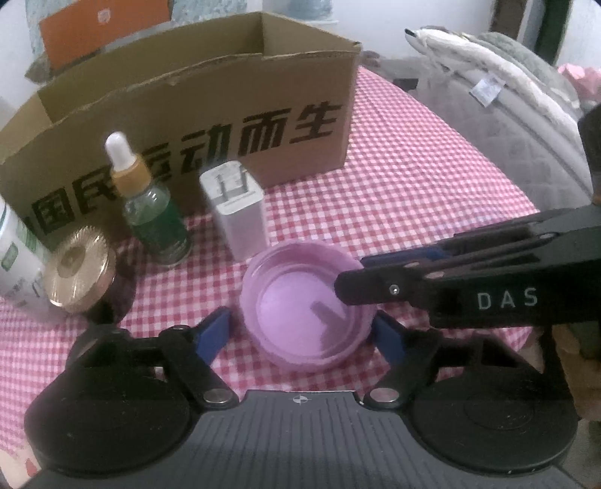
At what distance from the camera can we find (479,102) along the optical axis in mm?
449

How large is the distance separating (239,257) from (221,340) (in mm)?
63

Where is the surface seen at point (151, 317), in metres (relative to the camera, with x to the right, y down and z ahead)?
(-0.097, 0.045, 0.160)

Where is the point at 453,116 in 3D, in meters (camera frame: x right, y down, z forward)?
(0.360, -0.312, 0.546)

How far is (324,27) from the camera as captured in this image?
4.117 feet

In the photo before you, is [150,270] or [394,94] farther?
[394,94]

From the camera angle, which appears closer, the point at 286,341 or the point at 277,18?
the point at 286,341

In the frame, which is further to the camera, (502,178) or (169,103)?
(502,178)

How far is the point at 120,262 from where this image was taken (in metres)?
0.161

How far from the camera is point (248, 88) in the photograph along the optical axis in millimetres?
146

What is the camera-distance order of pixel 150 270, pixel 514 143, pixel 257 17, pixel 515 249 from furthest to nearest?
1. pixel 514 143
2. pixel 257 17
3. pixel 150 270
4. pixel 515 249

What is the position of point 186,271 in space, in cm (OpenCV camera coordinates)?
(-7.8, 1.6, 18.1)

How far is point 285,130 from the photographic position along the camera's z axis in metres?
0.184

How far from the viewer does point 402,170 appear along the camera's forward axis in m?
0.244

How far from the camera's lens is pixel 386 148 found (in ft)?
0.864

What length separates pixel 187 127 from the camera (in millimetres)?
149

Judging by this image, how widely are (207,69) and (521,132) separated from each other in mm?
566

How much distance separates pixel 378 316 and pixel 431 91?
670 millimetres

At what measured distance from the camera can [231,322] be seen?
0.517 ft

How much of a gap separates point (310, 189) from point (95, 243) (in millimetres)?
165

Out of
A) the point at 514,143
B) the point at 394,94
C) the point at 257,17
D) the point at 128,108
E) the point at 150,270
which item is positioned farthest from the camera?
the point at 514,143

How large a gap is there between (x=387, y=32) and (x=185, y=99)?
7.309 feet

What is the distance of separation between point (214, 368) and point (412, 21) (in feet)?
8.171
